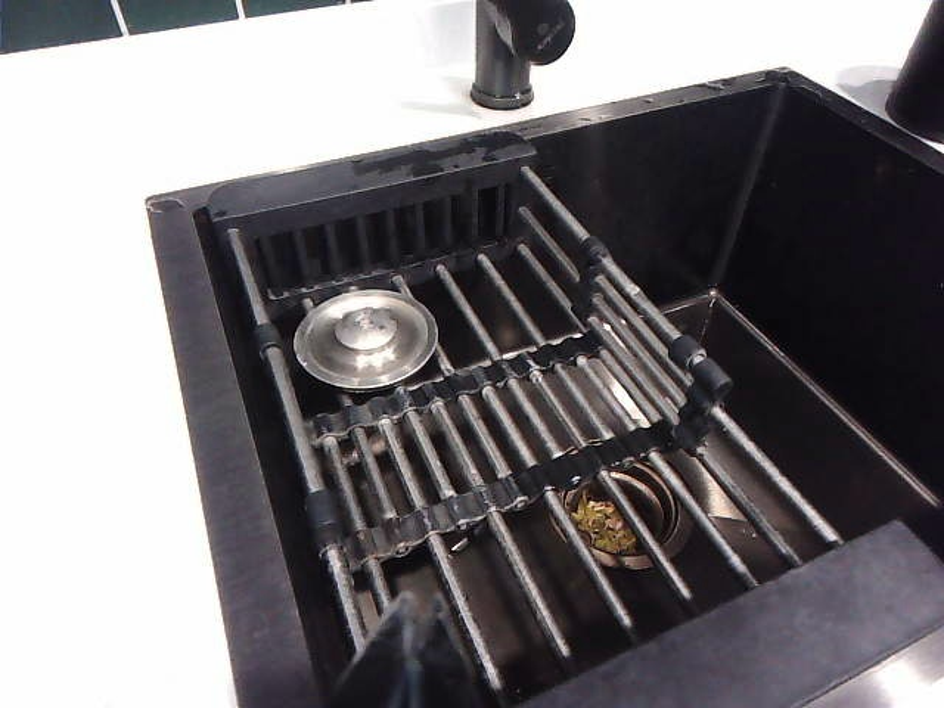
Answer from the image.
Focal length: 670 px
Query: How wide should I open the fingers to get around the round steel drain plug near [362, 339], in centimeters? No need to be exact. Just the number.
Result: 9
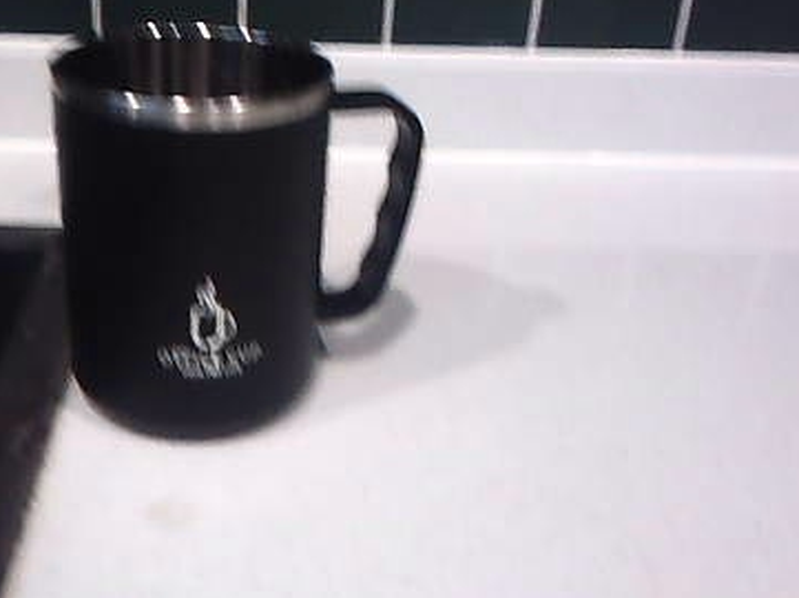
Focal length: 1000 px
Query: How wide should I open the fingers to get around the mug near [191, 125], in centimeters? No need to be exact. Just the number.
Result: 11
